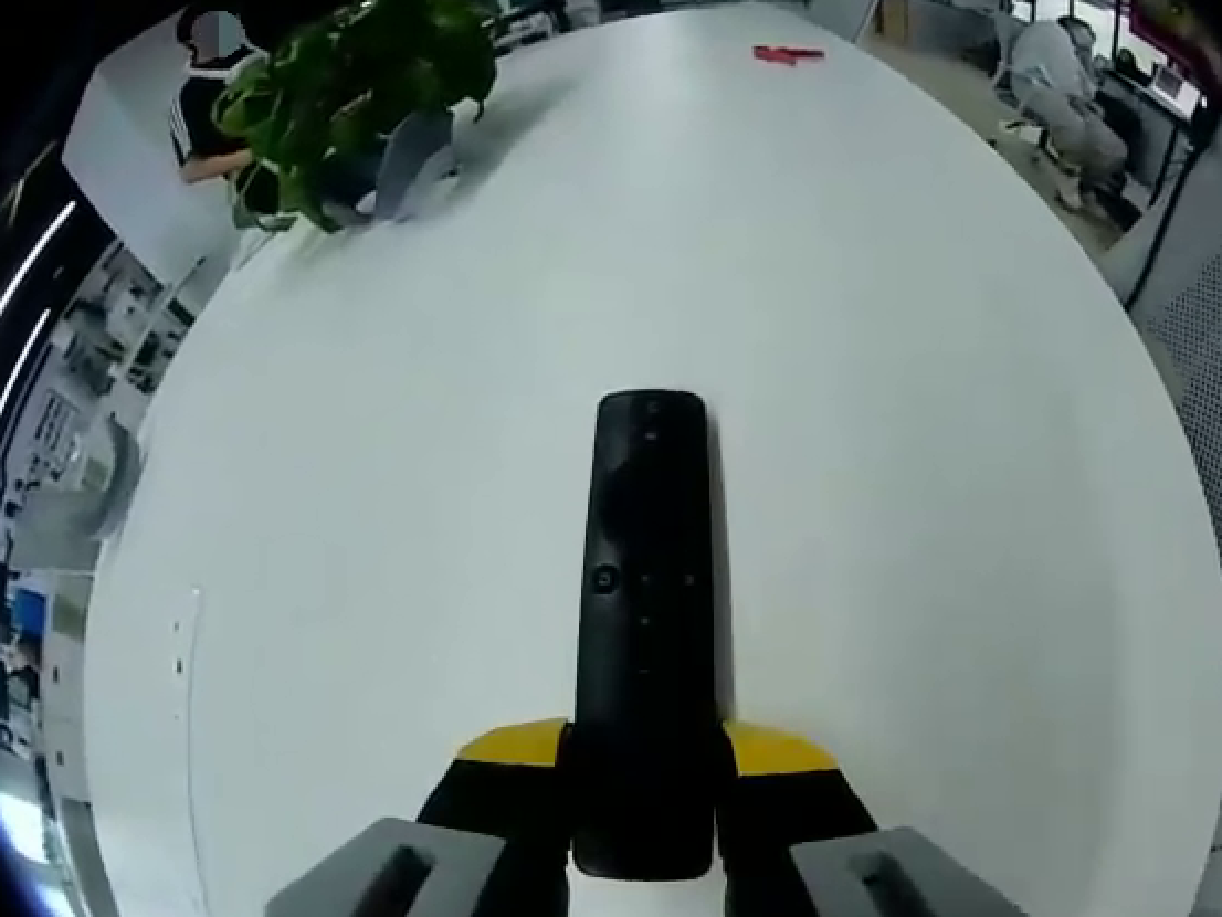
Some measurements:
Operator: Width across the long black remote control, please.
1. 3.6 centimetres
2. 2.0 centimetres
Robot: 1
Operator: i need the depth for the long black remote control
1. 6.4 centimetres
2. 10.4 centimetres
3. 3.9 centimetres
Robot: 2
